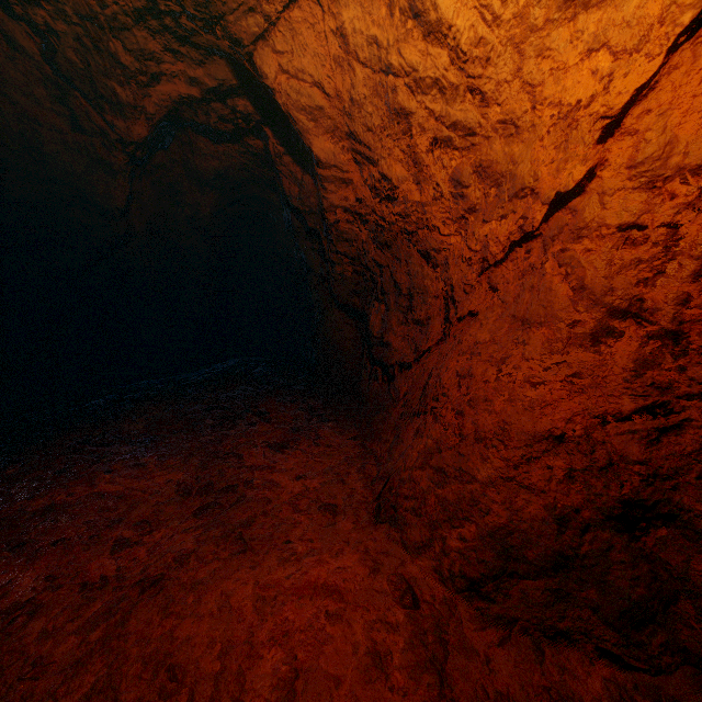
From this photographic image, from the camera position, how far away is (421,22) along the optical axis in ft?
8.13

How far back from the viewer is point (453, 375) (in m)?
2.35

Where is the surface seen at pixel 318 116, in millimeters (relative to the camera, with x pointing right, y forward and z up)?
(-337, 3654, 2438)

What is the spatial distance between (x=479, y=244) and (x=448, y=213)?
0.52 m

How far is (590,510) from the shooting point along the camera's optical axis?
4.94 ft

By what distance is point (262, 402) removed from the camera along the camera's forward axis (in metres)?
4.13

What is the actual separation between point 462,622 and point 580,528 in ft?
2.11

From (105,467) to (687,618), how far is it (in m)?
3.53

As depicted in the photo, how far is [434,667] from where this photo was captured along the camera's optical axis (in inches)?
51.7

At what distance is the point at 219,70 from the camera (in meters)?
3.86

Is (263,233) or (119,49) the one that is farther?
(263,233)

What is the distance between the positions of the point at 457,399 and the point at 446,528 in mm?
730

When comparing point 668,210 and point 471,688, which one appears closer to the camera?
point 471,688

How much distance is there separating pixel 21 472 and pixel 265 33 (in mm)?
4388

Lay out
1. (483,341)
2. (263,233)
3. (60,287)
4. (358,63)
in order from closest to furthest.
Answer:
(483,341), (358,63), (60,287), (263,233)

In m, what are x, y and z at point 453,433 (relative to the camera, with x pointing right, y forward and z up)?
(0.59, 2.03, -0.48)

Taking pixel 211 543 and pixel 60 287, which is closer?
pixel 211 543

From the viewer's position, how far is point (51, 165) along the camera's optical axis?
171 inches

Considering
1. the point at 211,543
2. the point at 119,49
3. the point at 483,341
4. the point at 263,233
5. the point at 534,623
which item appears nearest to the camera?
the point at 534,623

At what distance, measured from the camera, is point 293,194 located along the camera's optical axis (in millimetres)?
4875

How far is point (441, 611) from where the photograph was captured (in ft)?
4.97

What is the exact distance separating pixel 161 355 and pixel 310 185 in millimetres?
3405

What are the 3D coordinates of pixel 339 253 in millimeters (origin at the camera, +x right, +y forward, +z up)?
(-145, 4406, 1219)
